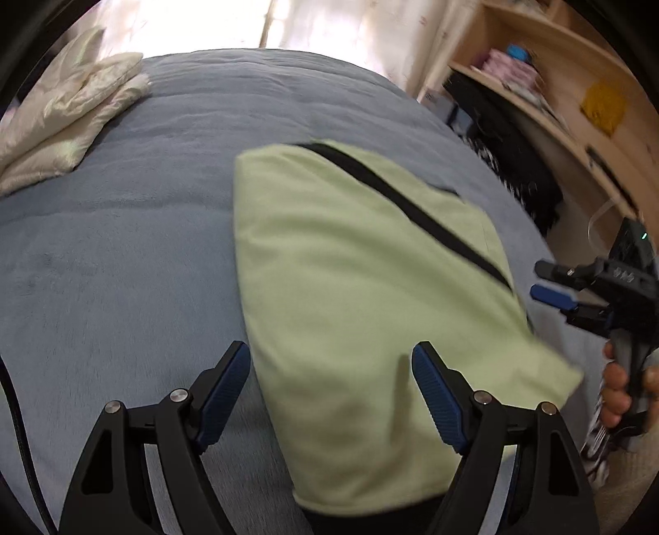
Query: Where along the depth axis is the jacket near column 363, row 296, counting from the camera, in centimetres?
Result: 14.0 centimetres
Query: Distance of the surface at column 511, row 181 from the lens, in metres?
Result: 0.706 metres
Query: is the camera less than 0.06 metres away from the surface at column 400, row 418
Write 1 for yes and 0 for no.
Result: 0
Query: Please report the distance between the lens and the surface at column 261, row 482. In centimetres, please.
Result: 10.8 centimetres
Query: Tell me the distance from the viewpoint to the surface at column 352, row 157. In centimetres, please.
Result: 22.0 centimetres
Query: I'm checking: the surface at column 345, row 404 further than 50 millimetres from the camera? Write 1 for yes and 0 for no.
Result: 1
